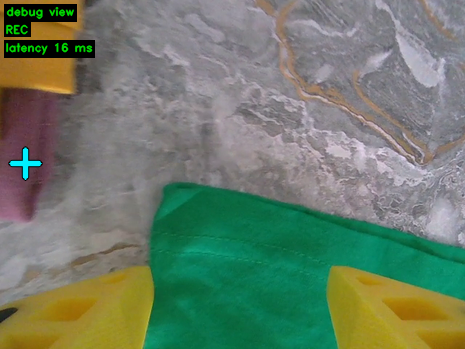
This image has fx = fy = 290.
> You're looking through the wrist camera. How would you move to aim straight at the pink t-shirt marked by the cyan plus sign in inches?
Left 2.1 inches and up 1.7 inches
